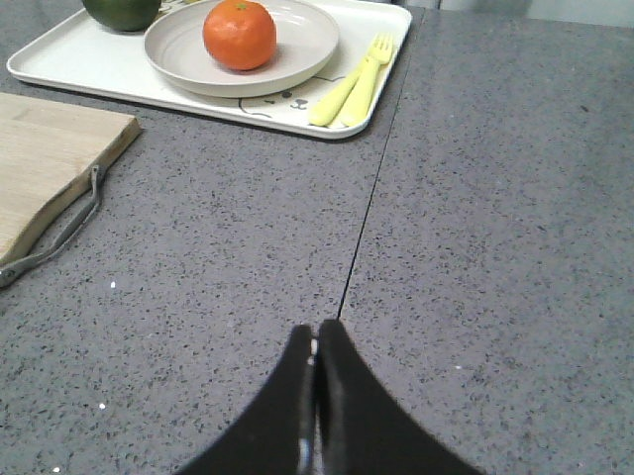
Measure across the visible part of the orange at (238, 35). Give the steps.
True span ≈ 6.9 cm
Edge pixels: (203, 35), (275, 35)
Apparent span = 275 - 203 = 72 px
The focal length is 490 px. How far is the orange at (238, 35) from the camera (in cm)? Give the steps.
Distance = focal length × true span / apparent span = 490 × 6.9 / 72 = 47.0 cm
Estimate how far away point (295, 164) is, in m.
0.406
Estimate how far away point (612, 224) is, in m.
0.355
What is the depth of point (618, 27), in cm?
57.4
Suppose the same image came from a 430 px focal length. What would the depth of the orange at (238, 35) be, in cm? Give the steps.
Distance = focal length × true span / apparent span = 430 × 6.9 / 72 = 41.2 cm
